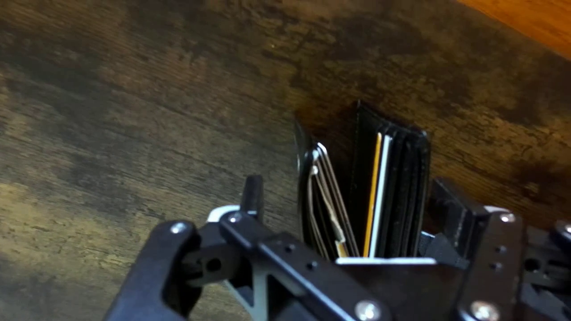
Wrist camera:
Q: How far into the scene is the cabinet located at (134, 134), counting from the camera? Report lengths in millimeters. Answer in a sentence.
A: Relative to the camera, the cabinet located at (134, 134) sits at a depth of 221 millimeters.
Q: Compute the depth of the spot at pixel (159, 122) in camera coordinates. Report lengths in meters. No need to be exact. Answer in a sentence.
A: The spot at pixel (159, 122) is at a depth of 0.22 meters.
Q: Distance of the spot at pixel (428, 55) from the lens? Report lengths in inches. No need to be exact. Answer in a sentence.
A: From the viewpoint of this photo, the spot at pixel (428, 55) is 8 inches away.
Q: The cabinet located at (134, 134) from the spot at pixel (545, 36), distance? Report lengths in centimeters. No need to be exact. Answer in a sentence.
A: The distance of the cabinet located at (134, 134) from the spot at pixel (545, 36) is about 28 centimeters.
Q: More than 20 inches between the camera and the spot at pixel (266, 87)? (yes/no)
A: no
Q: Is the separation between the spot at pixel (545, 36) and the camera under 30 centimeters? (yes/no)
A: yes
